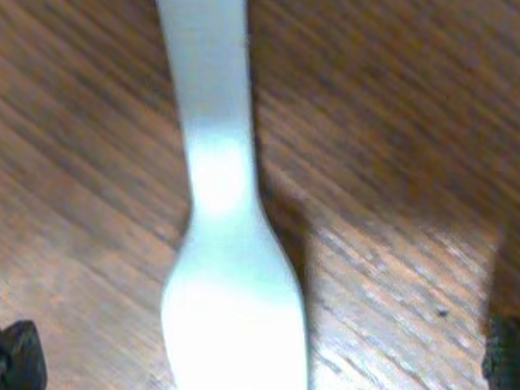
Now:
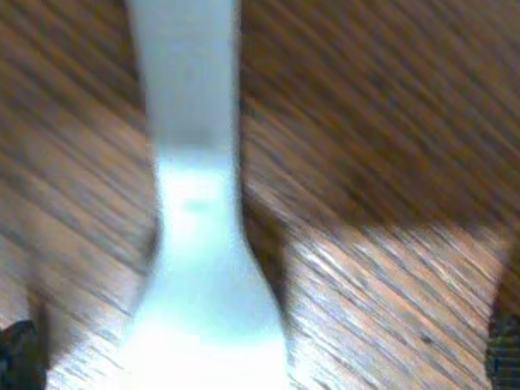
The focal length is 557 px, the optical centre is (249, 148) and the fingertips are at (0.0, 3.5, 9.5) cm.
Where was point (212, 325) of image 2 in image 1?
[238, 292]
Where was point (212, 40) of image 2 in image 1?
[226, 42]
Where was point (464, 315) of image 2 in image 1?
[475, 288]
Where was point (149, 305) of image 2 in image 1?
[179, 276]
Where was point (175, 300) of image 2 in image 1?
[201, 271]
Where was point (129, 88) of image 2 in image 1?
[166, 90]
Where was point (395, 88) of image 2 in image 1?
[389, 76]
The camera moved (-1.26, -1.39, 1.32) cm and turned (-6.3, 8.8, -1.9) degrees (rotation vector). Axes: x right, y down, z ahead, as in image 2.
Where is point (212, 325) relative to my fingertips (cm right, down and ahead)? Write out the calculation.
In image 1: (238, 292)
Lens distortion: small
With the camera's turn undone = (238, 292) rotated by (6.3, -8.8, 1.9) degrees = (149, 228)
Shift in y = 228 − 325 = -97 px
Pixels from centre = 228 − 148 = 80 px
Depth = (focal length × move down − pixels from centre × move ahead) ÷ shift = (557 × (-1.39) − 80 × 1.32) ÷ (-97) = (-774.23 − 105.6) ÷ (-97) = -879.83 ÷ (-97) = 9.1 cm
Right of the camera = (x − centre x) × depth ÷ focal length = (212 − 249) × 9.1 ÷ 557 = -0.6 cm
Down from the camera = (y − centre y) × depth ÷ focal length = (325 − 148) × 9.1 ÷ 557 = 2.9 cm
Offset = (right, down, depth) − fingertips = (-0.6, 2.9, 9.1) − (0.0, 3.5, 9.5) = (-0.6, -0.6, -0.4) cm
Between the fingers? yes
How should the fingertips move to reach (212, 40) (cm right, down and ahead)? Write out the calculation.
In image 1: (226, 42)
Lens distortion: small
With the camera's turn undone = (226, 42) rotated by (6.3, -8.8, 1.9) degrees = (142, -28)
Shift in x = 142 − 212 = -70 px
Pixels from centre = 142 − 249 = -107 px
Depth = (focal length × move right − pixels from centre × move ahead) ÷ shift = (557 × (-1.26) − (-107) × 1.32) ÷ (-70) = (-701.82 − (-141.24)) ÷ (-70) = -560.58 ÷ (-70) = 8.0 cm
Right of the camera = (x − centre x) × depth ÷ focal length = (212 − 249) × 8.0 ÷ 557 = -0.5 cm
Down from the camera = (y − centre y) × depth ÷ focal length = (40 − 148) × 8.0 ÷ 557 = -1.6 cm
Offset = (right, down, depth) − fingertips = (-0.5, -1.6, 8.0) − (0.0, 3.5, 9.5) = (-0.5, -5.1, -1.5) cm
Between the fingers? no
